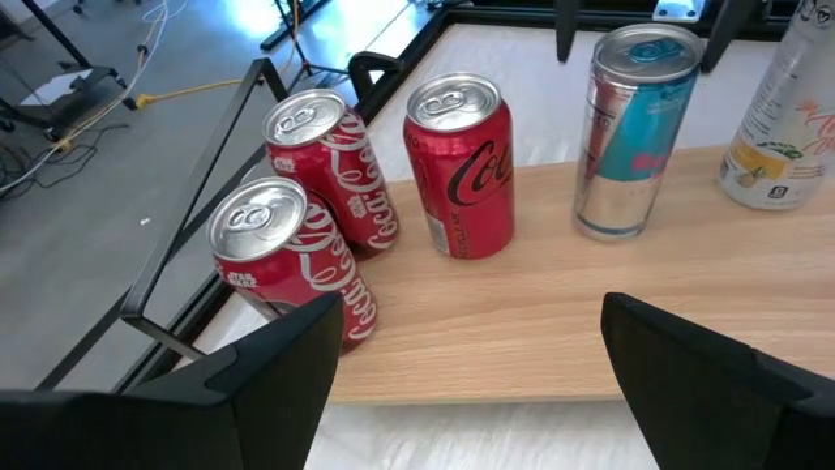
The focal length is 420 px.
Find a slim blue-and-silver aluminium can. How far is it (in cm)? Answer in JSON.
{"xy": [647, 54], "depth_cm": 21.6}
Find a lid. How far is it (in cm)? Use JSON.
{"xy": [256, 219], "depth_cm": 21.6}
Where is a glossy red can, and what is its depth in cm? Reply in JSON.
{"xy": [285, 261], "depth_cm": 20.3}
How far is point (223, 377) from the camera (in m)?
0.06
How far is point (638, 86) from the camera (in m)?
0.21
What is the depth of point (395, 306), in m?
0.31
